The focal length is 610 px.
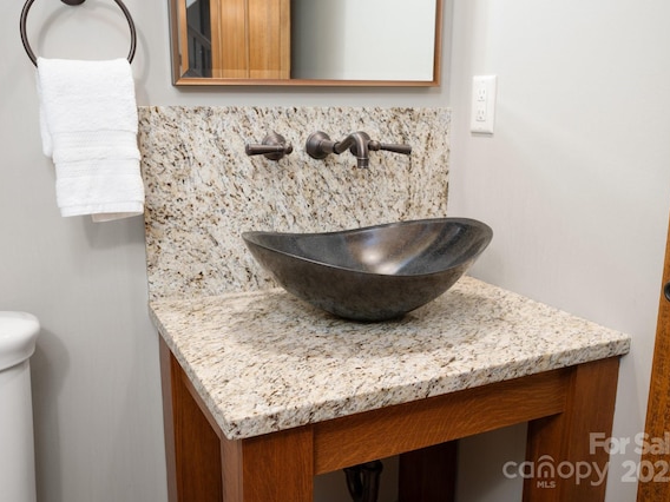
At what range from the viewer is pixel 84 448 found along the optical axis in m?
1.31

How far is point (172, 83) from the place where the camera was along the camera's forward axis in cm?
124

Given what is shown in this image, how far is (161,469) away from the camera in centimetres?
140

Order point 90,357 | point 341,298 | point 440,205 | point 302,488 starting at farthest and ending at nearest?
point 440,205, point 90,357, point 341,298, point 302,488

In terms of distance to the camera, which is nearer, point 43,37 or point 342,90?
point 43,37

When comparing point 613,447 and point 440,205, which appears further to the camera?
point 440,205

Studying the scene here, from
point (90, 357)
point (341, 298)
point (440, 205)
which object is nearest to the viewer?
point (341, 298)

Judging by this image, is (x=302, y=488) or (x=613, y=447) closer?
(x=302, y=488)

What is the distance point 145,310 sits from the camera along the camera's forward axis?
1311 millimetres

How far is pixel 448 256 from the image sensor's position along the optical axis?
1.29m

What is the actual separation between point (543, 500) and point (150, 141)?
105 cm

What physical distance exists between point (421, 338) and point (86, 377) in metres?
0.72

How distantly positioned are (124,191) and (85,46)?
295mm

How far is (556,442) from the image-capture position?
1.16 metres

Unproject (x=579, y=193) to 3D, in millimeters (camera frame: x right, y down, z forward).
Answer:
(466, -109, 1167)

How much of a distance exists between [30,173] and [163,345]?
426 millimetres

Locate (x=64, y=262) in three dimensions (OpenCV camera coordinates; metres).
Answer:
(-0.54, 0.02, 1.23)

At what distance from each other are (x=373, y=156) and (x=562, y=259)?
488 mm

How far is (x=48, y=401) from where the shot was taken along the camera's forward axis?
4.14ft

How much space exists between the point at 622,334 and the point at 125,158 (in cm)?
96

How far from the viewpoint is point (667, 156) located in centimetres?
99

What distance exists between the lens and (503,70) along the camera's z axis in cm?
133

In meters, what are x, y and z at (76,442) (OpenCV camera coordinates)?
(-0.55, 0.41, 1.30)
